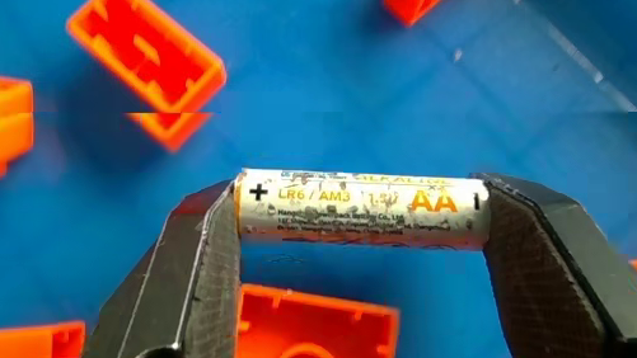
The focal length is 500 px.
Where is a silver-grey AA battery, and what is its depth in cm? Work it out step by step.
Pixel: (361, 211)
Edge pixels: (238, 204), (489, 214)
Apparent size = √((489 − 238)² + (214 − 204)²) = 251 px
Real size ≈ 4.7 cm
Depth = focal length × real size ÷ apparent size = 500 × 4.7 ÷ 251 = 9.4 cm
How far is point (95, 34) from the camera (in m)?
0.117
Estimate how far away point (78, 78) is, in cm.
12.9
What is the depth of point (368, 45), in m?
0.131
